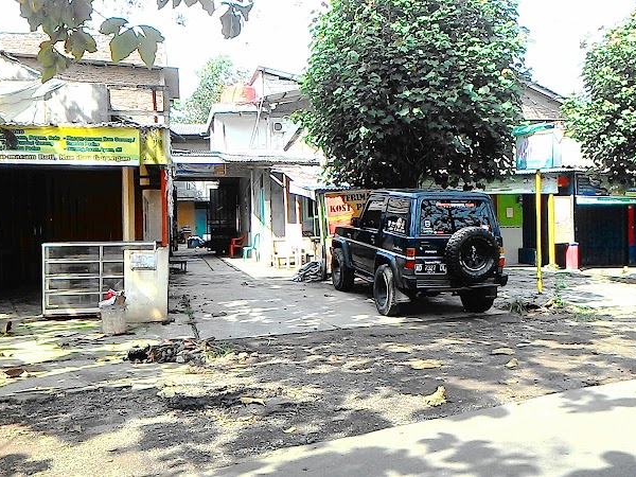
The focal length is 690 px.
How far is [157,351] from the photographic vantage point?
8.22 m

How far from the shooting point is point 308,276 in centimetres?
1666

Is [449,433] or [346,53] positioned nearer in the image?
[449,433]

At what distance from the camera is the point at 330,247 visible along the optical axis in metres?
15.9

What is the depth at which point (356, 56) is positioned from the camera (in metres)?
12.6

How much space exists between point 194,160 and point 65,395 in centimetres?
1626

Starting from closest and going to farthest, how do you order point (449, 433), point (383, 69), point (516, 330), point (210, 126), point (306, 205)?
point (449, 433) → point (516, 330) → point (383, 69) → point (306, 205) → point (210, 126)

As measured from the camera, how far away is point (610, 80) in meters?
13.8

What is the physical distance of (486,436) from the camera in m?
5.04

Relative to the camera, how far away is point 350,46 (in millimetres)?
13080

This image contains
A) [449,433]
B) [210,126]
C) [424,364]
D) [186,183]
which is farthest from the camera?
[186,183]

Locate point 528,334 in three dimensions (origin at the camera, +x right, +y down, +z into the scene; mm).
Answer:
(2945, 1342, 9546)

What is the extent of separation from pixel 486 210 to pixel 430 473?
7.40 meters

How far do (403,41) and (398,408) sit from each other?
27.7 feet

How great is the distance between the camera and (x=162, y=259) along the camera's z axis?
10.8 meters

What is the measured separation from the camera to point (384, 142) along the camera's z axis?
13.5 metres

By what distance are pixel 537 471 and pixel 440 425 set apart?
1.12 meters

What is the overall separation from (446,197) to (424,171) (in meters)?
3.51

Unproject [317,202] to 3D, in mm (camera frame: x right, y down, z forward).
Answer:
(-10, -897, 17401)

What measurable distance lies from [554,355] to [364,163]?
6.76 meters

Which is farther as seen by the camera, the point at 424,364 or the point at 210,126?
the point at 210,126

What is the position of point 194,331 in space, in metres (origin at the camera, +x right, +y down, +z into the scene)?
(-1.75, 1.32, 9.87)

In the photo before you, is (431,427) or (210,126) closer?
(431,427)
